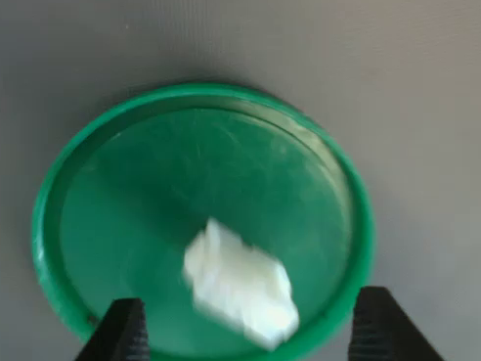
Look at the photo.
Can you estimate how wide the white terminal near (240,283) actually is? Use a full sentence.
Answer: A grasp on the white terminal near (240,283) requires a jaw opening of about 2.1 cm.
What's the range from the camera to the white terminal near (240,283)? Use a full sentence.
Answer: From the lens, the white terminal near (240,283) is about 14.9 cm away.
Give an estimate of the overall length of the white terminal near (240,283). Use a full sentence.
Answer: The span of the white terminal near (240,283) along its longest direction is 3.6 cm.
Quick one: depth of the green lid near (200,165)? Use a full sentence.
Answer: Relative to the camera, the green lid near (200,165) sits at a depth of 14.8 cm.
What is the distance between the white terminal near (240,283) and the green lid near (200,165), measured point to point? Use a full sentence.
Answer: The segment joining the white terminal near (240,283) and the green lid near (200,165) has a length of 3.1 cm.
